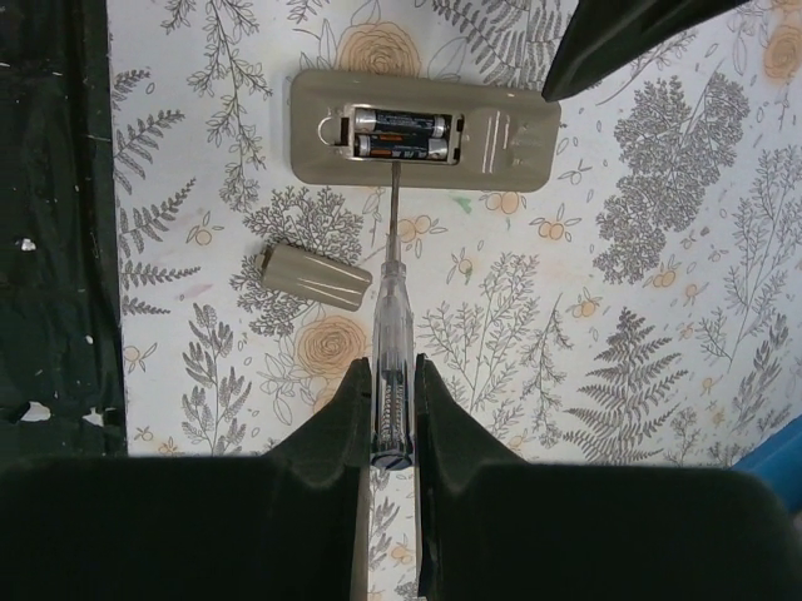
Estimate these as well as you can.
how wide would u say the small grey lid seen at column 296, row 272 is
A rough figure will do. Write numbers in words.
two centimetres
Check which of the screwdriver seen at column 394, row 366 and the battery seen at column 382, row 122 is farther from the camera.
the battery
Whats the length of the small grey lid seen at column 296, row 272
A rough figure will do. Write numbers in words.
six centimetres
